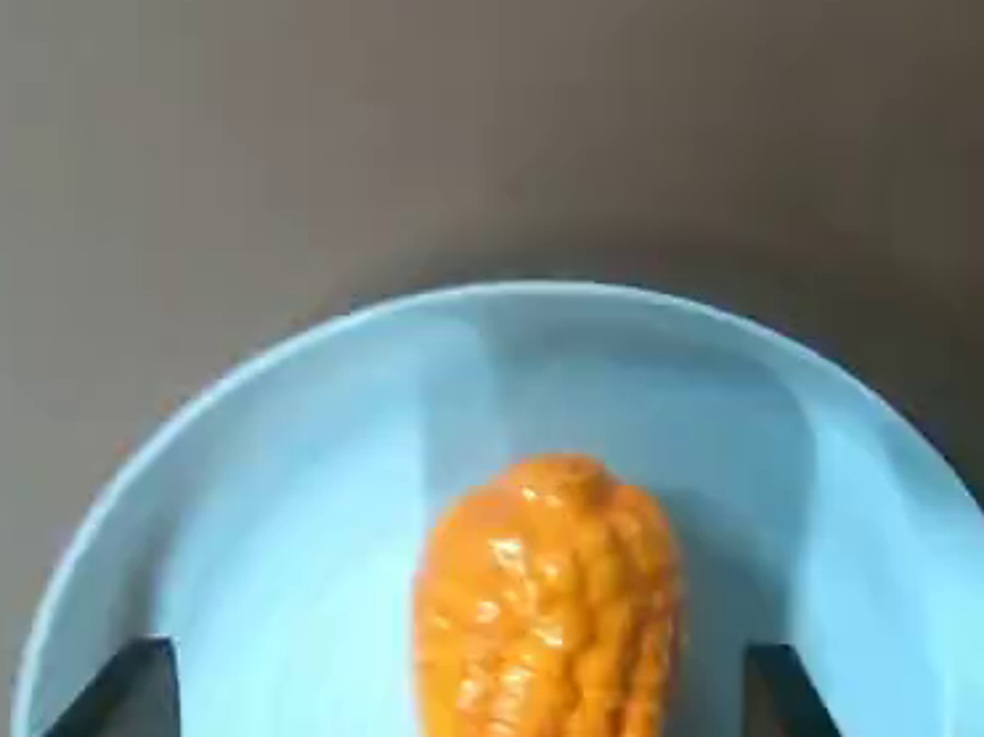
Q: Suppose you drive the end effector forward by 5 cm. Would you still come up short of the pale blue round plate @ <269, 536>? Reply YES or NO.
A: NO
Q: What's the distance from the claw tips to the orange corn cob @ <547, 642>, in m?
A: 0.013 m
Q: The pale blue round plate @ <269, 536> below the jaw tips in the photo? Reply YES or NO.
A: NO
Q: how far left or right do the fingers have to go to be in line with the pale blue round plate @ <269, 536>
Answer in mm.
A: 39 mm to the left
